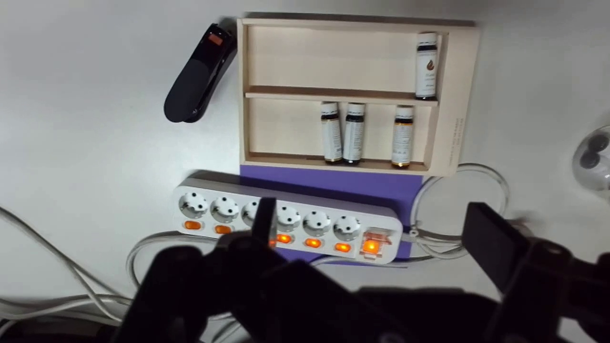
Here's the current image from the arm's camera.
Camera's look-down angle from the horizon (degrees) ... 72
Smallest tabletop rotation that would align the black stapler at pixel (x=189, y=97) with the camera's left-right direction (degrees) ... 57
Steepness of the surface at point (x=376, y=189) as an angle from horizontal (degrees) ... 0
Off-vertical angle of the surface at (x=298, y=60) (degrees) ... 90
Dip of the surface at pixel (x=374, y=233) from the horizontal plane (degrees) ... 6
